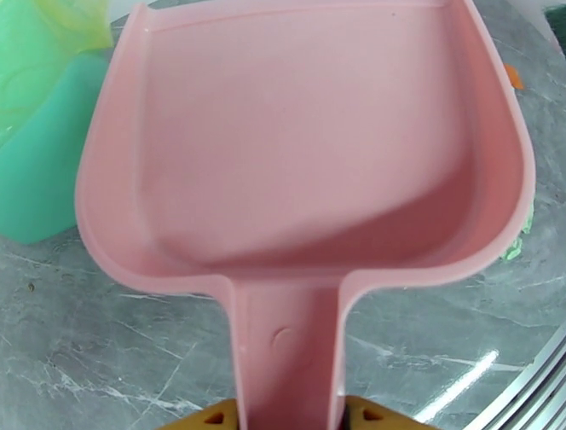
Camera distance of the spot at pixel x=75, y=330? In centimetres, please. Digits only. 29.8
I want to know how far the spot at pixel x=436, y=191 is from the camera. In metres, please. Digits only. 0.109
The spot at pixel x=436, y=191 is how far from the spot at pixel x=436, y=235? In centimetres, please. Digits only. 1.4
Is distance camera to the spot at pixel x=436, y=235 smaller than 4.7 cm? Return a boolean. false
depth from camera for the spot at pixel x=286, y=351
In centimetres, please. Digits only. 7.2
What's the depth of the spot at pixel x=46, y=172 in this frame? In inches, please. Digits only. 9.0
